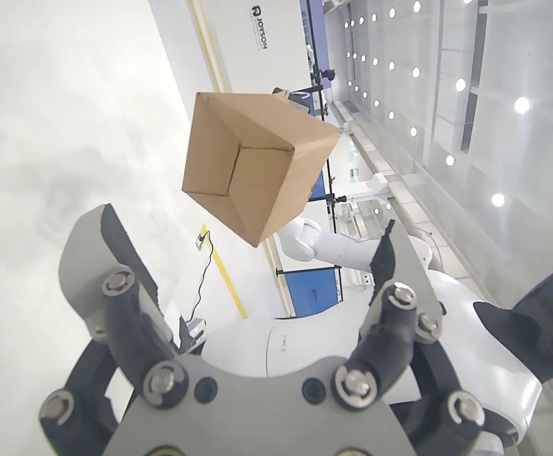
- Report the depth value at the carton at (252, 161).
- ~5.9 inches
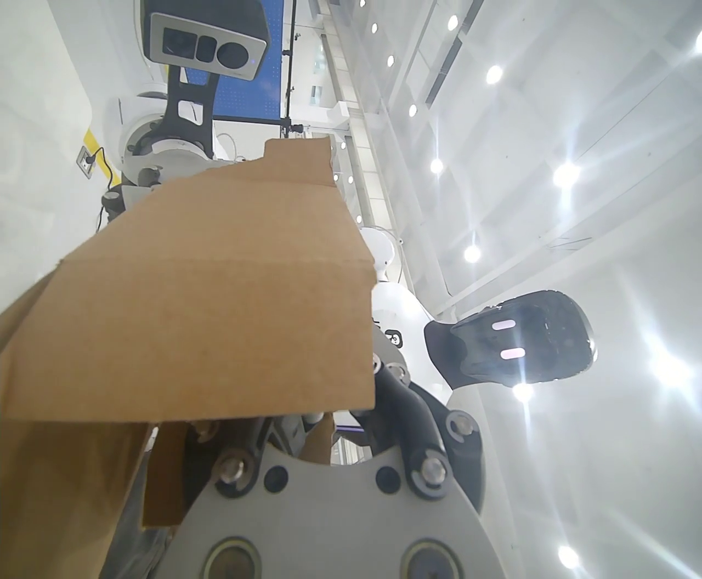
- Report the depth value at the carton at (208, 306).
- ~2.0 inches
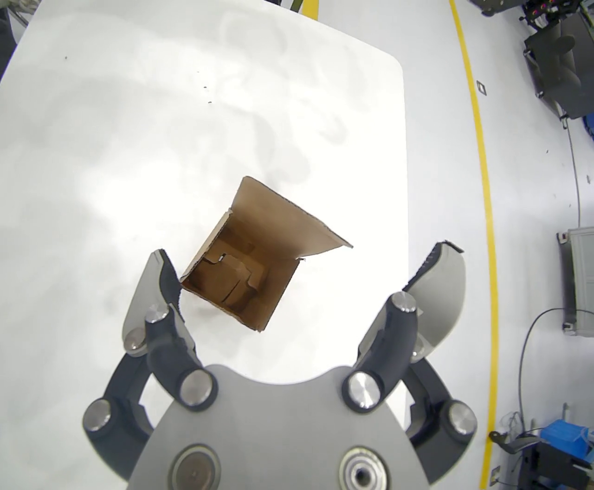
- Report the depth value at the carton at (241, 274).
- ~10.7 inches
